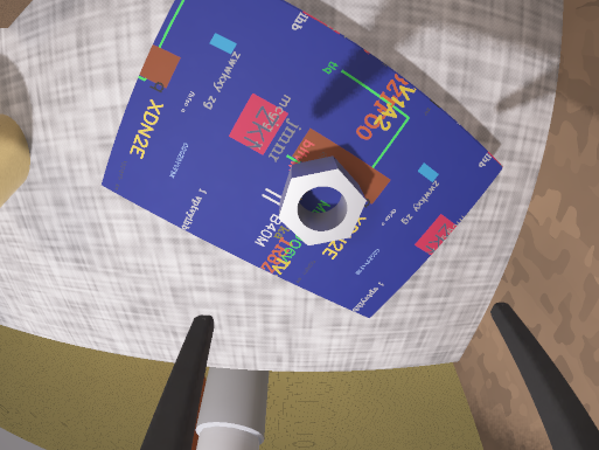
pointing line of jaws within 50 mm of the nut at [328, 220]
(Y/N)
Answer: Y
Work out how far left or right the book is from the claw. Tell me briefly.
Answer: About 28 mm to the left.
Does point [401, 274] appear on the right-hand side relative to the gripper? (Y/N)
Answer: Y
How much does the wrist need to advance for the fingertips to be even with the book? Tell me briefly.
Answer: Approx. 102 mm.
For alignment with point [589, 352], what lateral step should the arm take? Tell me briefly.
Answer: Just about 165 mm to the right.
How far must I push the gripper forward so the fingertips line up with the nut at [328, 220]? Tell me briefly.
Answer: Around 89 mm forward.
